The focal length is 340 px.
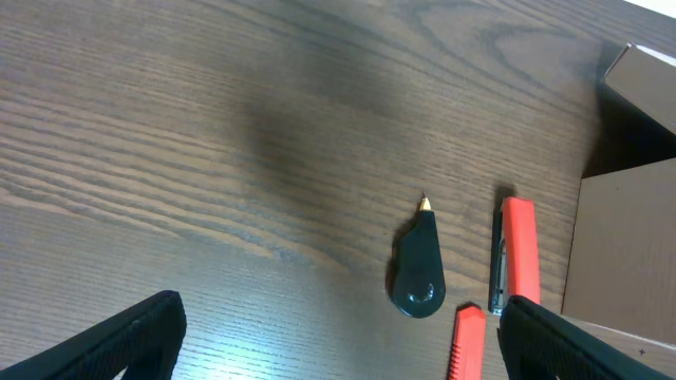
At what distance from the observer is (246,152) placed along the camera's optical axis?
0.290m

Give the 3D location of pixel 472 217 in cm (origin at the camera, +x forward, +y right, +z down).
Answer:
(31.3, 12.1, 2.5)

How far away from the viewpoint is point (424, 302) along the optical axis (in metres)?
0.276

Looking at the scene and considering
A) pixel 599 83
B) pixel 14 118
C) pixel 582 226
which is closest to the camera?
pixel 14 118

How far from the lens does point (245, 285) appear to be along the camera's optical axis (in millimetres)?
273

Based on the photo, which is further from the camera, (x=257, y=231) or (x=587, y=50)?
(x=587, y=50)

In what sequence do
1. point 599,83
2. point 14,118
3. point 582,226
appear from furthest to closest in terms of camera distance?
point 599,83 → point 582,226 → point 14,118

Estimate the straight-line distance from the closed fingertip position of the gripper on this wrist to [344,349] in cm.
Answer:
20.6

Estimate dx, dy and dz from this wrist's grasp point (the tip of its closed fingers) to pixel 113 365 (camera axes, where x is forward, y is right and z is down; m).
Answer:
(-0.027, -0.045, 0.002)

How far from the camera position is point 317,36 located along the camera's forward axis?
31.7cm

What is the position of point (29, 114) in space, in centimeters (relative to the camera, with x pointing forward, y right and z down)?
(26.7, -24.5, -6.0)

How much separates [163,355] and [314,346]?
0.677ft

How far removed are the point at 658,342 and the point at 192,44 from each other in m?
0.418

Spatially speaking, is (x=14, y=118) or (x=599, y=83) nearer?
(x=14, y=118)

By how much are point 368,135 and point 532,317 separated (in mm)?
244

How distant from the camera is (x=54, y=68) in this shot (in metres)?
0.276

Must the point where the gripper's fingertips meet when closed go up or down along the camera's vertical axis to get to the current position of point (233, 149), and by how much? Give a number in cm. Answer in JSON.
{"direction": "up", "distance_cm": 6.9}

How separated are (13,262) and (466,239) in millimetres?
359

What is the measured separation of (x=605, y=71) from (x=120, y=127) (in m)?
0.479

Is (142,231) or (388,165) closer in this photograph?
(142,231)

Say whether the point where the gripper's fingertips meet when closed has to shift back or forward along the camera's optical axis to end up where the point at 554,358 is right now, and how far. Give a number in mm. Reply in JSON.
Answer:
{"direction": "back", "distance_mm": 23}

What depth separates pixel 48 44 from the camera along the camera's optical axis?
0.278 metres

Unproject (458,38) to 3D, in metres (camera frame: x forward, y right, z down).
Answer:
(0.342, 0.118, -0.153)

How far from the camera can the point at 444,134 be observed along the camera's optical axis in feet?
1.057

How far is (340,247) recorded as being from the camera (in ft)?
0.951

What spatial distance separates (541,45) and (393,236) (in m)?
0.260

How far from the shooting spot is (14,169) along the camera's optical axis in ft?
0.850
